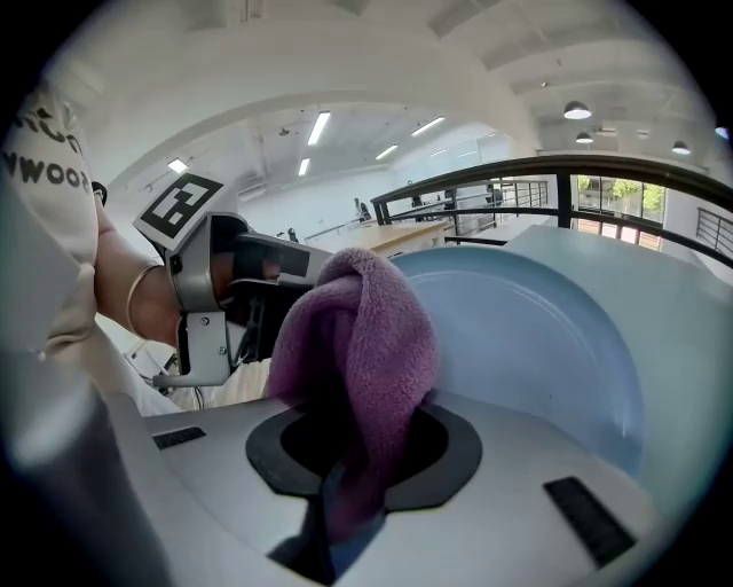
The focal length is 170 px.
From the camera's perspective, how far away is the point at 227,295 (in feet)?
0.354

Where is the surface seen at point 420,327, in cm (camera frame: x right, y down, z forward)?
(2.5, 1.5, 7.9)

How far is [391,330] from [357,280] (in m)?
0.030

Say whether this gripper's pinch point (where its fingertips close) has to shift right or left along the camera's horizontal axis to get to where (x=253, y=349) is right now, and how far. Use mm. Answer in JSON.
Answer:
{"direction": "left", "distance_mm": 99}

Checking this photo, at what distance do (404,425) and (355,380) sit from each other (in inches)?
1.26

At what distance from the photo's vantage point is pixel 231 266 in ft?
0.345

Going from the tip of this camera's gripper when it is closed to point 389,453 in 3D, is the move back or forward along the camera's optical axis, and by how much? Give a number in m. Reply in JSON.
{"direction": "back", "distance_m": 0.041}

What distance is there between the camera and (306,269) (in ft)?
0.390

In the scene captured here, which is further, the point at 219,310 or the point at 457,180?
the point at 457,180

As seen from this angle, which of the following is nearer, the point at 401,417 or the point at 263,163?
the point at 401,417

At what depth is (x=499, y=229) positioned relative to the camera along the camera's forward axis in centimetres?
280.6

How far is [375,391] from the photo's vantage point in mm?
70

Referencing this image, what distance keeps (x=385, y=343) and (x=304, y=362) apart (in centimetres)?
4.6

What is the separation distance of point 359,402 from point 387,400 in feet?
0.044

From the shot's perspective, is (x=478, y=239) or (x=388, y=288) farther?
(x=478, y=239)

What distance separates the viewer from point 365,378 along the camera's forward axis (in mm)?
72

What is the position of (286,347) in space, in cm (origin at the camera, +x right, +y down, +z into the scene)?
(-4.2, 2.7, 8.2)

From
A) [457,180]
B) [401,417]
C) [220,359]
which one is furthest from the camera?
[457,180]

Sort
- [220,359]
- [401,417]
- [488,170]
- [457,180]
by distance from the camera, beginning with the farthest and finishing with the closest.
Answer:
[457,180] > [488,170] > [220,359] > [401,417]

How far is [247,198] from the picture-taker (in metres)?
4.112

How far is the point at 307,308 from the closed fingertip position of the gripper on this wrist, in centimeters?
5.7

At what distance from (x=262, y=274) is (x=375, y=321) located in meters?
0.092

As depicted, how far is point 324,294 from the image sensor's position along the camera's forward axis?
0.084m

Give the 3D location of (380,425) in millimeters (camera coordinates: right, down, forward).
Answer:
(6, 59, 67)

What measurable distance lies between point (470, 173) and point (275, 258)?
1.052m

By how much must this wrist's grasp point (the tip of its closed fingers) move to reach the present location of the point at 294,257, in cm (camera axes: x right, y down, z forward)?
(-4.6, -8.0, 0.9)

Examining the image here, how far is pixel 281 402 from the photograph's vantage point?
6.9cm
